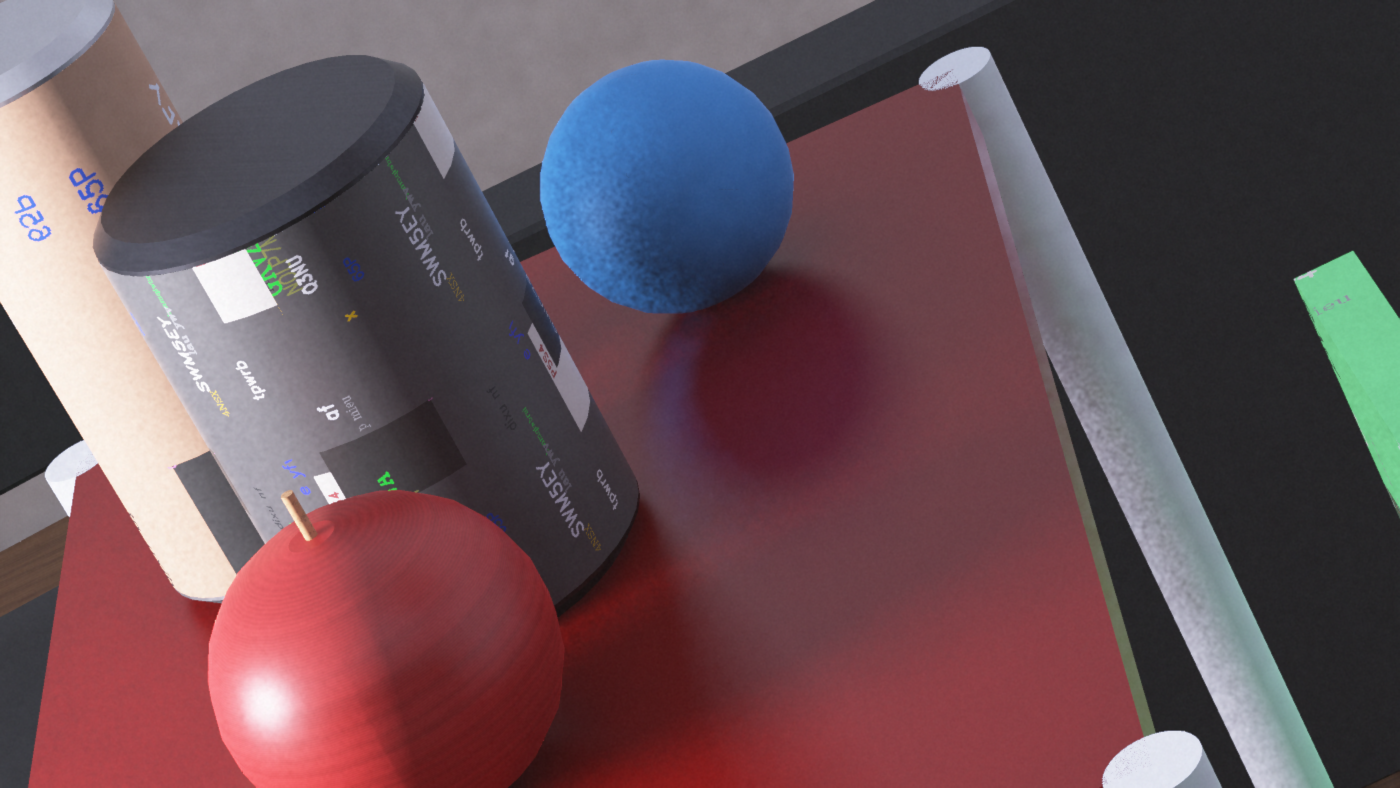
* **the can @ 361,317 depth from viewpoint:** 838 millimetres
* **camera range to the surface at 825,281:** 954 millimetres
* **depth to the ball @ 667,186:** 933 millimetres
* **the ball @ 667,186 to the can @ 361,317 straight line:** 115 millimetres
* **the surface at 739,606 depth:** 850 millimetres
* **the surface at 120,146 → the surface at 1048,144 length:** 1644 millimetres
